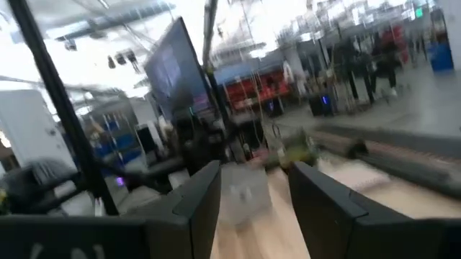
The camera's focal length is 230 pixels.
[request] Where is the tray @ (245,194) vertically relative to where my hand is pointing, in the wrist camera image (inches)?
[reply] down by 10.4 inches
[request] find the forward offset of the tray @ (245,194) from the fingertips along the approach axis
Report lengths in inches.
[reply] approx. 13.6 inches
